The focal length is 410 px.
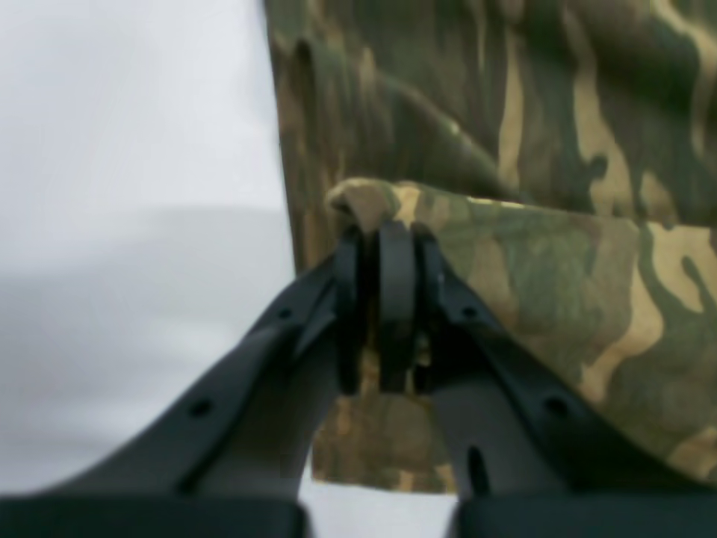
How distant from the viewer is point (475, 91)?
18.4 cm

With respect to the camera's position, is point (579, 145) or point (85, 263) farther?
point (85, 263)

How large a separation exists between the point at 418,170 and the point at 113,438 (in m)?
0.250

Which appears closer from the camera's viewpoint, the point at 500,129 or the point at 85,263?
the point at 500,129

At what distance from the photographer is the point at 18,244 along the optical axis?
0.870 feet

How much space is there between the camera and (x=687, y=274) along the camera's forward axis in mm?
161

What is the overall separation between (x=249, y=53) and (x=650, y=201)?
0.686 feet

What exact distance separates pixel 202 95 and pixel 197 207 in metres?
0.060

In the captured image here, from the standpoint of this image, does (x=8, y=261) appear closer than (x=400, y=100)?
No

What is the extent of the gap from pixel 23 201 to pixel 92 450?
0.163 meters

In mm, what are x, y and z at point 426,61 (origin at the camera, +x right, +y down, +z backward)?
(32, -96, -186)

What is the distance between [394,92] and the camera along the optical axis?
0.186 m

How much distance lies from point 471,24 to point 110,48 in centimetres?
19.8

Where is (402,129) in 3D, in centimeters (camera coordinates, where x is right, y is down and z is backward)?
(2.1, -6.5, -18.8)

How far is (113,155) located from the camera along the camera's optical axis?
0.801 feet

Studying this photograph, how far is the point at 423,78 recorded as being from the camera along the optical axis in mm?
187

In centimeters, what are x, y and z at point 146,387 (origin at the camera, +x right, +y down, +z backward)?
(-12.8, 7.2, -25.3)

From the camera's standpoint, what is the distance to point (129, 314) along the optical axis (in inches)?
9.94

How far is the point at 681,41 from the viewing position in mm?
156

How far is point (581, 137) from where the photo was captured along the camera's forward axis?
177 millimetres

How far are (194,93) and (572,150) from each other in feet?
0.646
